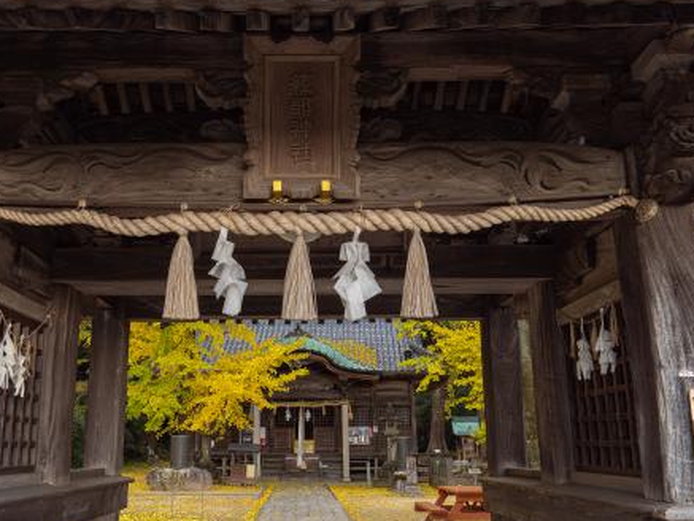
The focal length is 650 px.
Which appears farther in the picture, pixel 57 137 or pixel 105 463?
pixel 105 463

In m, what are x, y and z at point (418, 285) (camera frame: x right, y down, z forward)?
(0.39, 0.14, 3.62)

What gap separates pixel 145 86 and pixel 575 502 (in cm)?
374

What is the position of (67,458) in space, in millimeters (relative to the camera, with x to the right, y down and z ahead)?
(-2196, 1554, 4943)

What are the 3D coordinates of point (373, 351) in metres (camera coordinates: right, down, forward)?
(1.08, 3.78, 27.07)

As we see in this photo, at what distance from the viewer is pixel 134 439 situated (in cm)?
2852

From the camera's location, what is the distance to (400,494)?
20045 mm

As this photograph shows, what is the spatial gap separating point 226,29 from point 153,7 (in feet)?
1.23

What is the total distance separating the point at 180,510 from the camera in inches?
603

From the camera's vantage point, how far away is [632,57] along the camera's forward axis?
12.4 ft

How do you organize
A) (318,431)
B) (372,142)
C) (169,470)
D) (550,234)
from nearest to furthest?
(372,142) < (550,234) < (169,470) < (318,431)

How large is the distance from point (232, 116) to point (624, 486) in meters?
3.49

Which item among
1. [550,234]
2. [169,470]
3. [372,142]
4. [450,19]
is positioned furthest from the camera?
[169,470]

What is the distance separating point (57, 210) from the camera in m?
3.53

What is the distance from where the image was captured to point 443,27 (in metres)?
3.32

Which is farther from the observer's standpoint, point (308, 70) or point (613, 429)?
point (613, 429)

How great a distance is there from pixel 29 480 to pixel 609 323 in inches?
165

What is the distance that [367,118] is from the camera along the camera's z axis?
179 inches

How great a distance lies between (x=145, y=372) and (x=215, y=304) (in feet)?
34.5

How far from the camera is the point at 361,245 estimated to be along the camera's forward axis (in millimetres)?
3731

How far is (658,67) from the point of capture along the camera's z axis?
3.56m

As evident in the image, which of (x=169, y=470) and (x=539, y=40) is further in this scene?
(x=169, y=470)

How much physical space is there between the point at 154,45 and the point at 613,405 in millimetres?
3710
